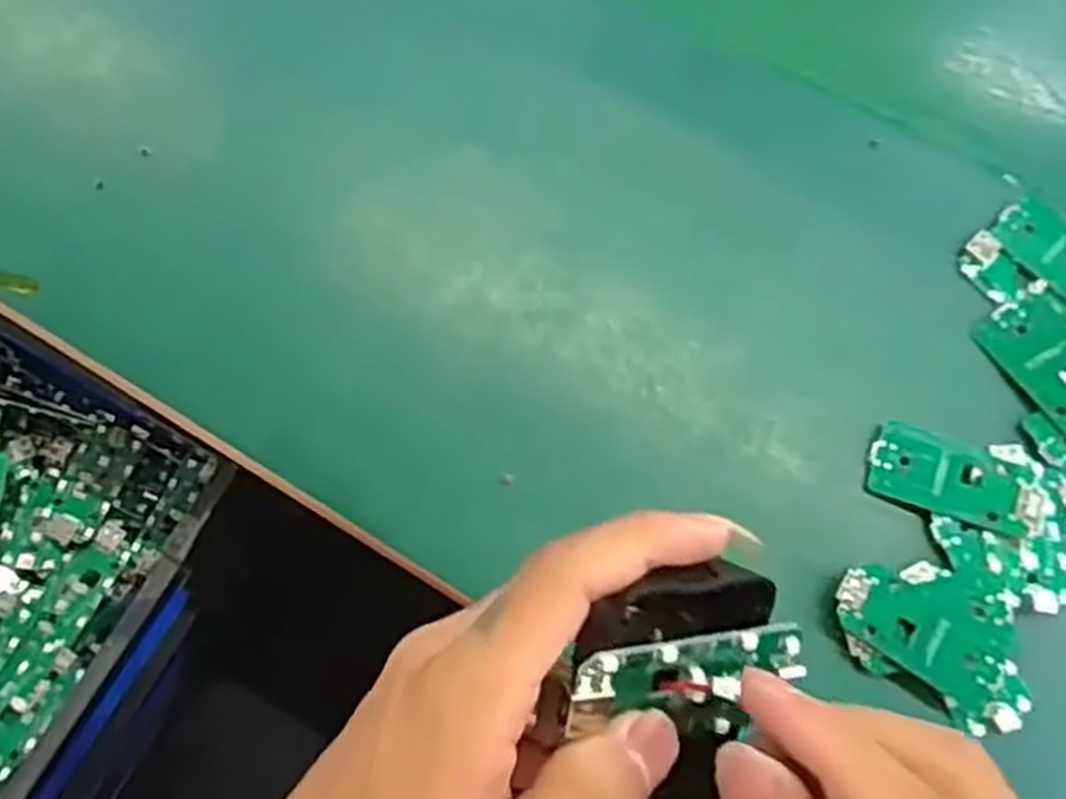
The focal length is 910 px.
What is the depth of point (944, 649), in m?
0.348
